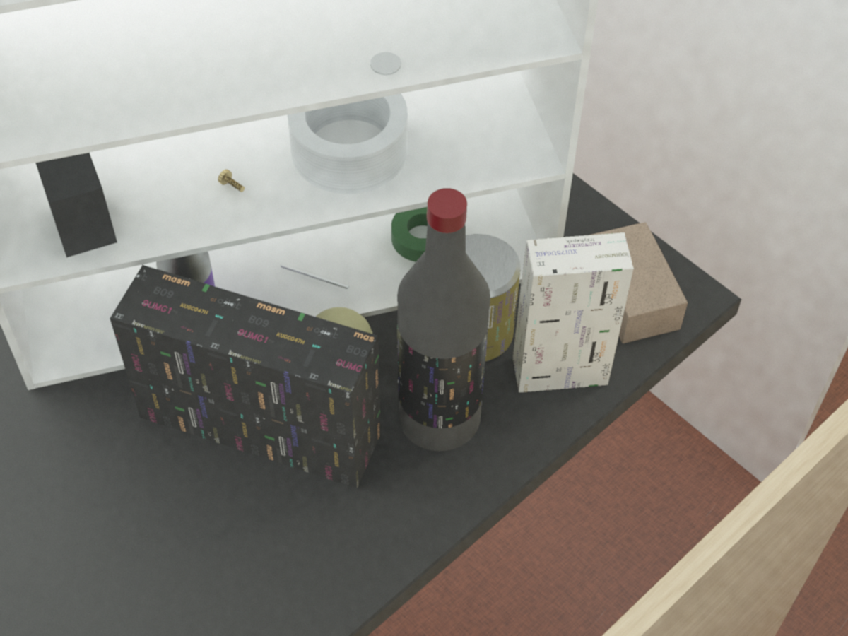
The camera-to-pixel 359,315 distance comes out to 125.0 cm.
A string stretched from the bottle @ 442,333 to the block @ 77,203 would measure 32.2 cm.
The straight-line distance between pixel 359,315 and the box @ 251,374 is 17.1 cm.
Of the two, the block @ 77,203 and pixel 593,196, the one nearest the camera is the block @ 77,203.
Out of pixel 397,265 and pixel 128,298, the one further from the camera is pixel 397,265.
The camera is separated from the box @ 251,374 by 110.8 cm.
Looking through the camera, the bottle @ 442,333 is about 107.6 cm away.
